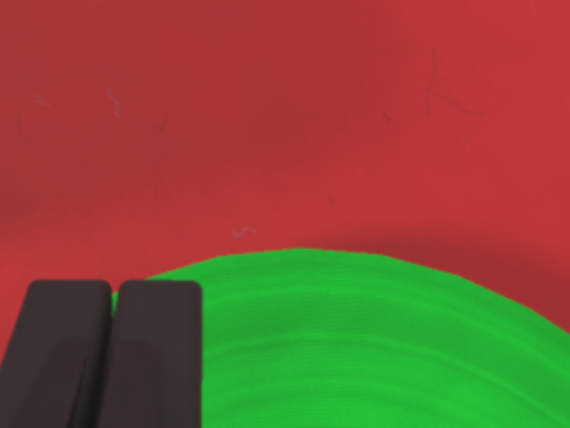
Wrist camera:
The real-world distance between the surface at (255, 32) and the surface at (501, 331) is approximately 98 mm.
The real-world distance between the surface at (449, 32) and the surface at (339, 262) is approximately 109 mm.
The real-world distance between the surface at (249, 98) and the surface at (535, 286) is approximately 90 mm.
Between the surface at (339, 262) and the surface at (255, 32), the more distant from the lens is the surface at (255, 32).
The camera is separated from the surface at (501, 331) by 275 mm.
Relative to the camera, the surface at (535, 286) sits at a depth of 315 mm.
